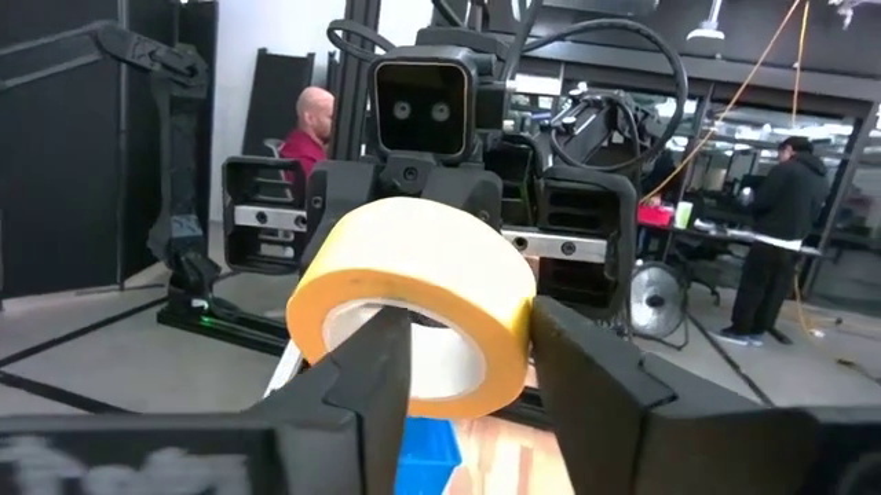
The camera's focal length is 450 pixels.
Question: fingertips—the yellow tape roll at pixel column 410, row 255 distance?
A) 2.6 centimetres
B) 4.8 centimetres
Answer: A

